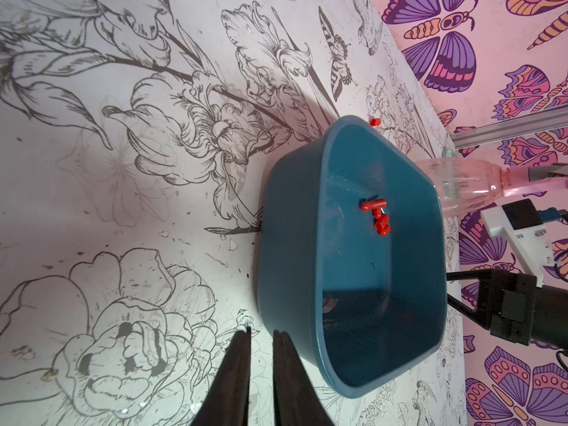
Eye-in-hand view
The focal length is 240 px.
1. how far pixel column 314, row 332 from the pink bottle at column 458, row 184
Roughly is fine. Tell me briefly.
13 inches or so.
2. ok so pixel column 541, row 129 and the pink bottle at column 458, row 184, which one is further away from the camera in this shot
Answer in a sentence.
My answer is pixel column 541, row 129.
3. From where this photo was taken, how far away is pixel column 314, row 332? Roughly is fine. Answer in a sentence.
I'd say 5 inches.
